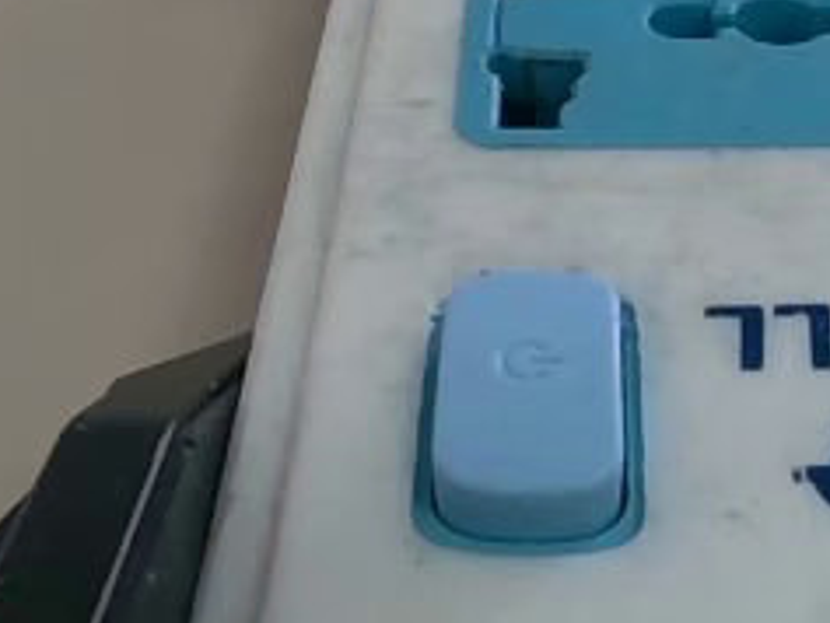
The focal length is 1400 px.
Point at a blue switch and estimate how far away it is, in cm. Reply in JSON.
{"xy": [530, 421], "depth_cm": 7.8}
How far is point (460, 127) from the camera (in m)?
0.103
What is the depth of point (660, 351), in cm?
8.6
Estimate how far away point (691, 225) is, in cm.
9.4
